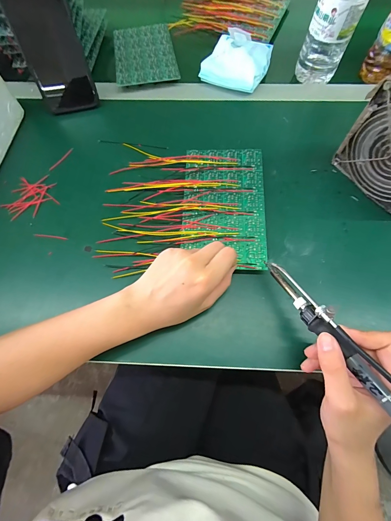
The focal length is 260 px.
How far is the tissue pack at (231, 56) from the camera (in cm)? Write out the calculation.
Edge pixels: (247, 32), (220, 87)
Actual span: about 9.7 cm
Apparent span = sqrt((247 - 220)^2 + (87 - 32)^2) = 61 px
Depth = focal length * actual span / apparent span = 260 * 9.7 / 61 = 41.3 cm
